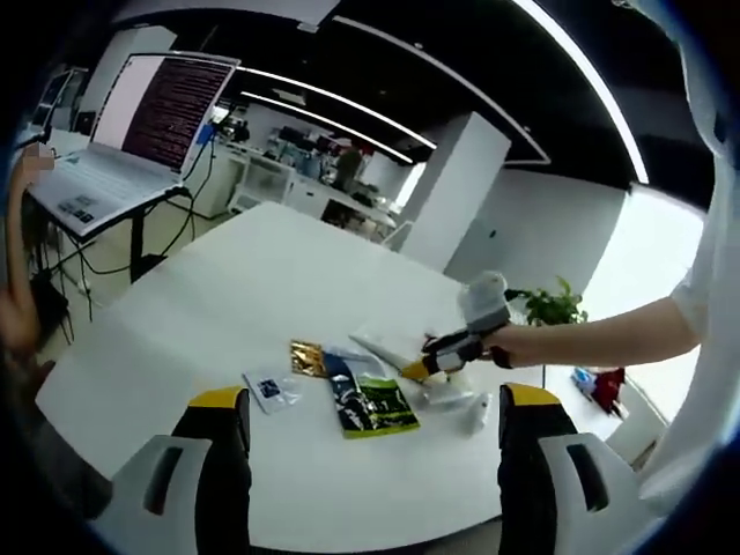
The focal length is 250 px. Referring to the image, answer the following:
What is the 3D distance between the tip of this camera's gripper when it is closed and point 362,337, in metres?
0.334

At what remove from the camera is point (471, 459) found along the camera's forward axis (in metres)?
0.265

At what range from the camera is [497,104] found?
6.799 feet

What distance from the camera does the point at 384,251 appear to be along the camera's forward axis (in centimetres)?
120.4

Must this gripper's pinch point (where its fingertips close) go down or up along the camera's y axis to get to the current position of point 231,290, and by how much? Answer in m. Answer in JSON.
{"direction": "up", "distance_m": 0.026}

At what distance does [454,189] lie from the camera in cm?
281.6

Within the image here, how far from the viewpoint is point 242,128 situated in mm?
4283

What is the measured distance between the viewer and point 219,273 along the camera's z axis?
0.395 m

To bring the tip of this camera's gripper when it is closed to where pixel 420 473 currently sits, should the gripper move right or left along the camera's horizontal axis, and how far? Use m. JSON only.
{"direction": "right", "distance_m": 0.058}

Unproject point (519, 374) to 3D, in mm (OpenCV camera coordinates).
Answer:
(448, 301, 619)

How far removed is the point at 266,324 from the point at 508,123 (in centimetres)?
341.3

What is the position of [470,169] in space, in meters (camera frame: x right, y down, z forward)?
(1.201, -1.360, 2.725)

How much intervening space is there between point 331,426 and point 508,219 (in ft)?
12.196

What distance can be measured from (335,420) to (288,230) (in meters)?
0.687

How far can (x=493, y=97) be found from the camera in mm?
2032

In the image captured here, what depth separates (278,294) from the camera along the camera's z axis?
0.443 m

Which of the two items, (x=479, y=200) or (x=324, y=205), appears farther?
(x=479, y=200)

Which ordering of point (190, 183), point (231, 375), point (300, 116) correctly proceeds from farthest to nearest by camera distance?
point (300, 116), point (190, 183), point (231, 375)

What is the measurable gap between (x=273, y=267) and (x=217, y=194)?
2.252 metres

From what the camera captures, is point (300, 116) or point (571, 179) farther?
point (300, 116)

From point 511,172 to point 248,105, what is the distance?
594.3cm

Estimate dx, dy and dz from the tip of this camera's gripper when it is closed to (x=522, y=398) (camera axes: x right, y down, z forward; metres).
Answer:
(0.066, 0.002, -0.042)

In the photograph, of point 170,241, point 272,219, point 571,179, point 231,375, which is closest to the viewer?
point 231,375

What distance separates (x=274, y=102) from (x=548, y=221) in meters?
6.077

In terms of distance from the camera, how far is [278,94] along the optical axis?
4.239 meters

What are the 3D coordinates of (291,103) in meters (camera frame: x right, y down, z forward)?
(-1.993, -4.152, 4.541)

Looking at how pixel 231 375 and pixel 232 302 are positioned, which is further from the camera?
pixel 232 302
